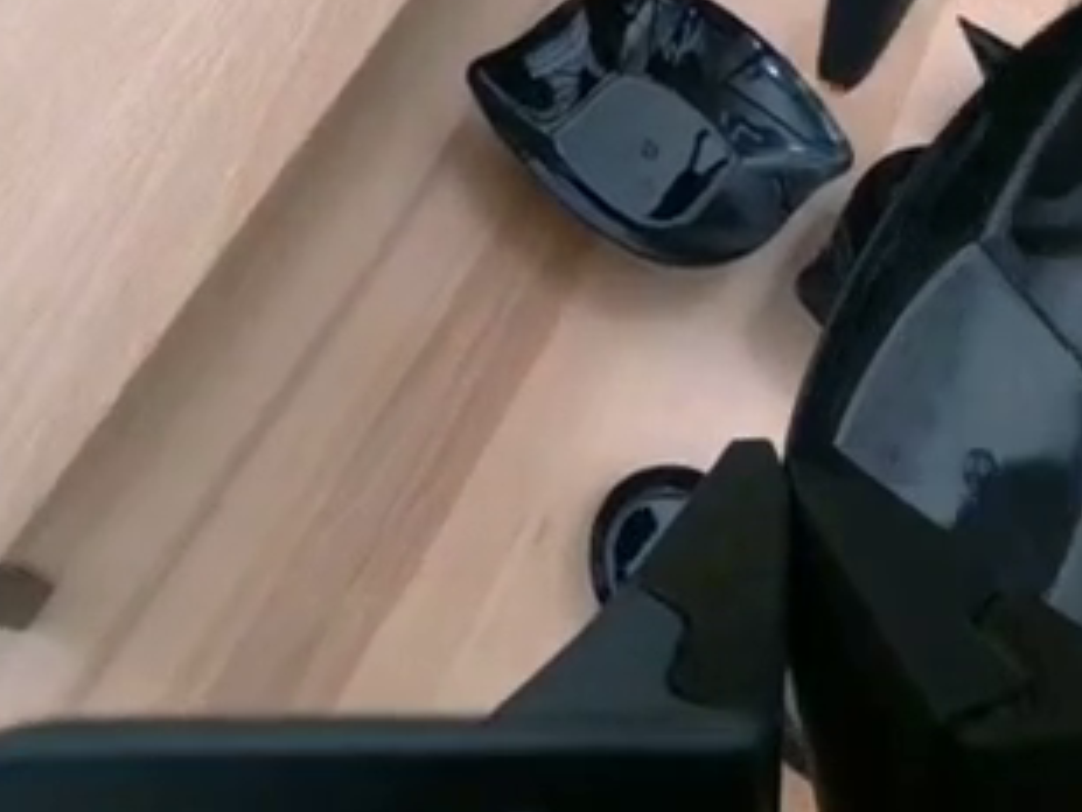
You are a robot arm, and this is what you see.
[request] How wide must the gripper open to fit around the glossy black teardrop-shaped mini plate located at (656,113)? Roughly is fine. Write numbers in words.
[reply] nine centimetres
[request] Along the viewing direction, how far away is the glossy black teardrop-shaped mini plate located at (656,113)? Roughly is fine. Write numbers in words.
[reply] thirty-one centimetres
